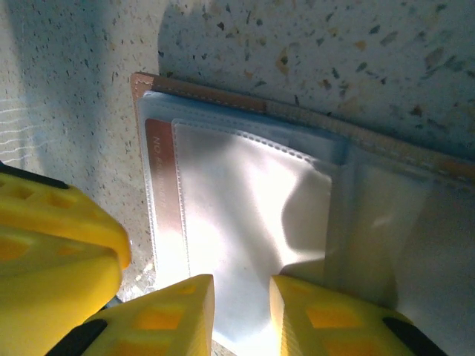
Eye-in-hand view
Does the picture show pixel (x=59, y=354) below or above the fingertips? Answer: below
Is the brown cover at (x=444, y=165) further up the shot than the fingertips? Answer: yes
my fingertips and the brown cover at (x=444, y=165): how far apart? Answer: 6.5cm
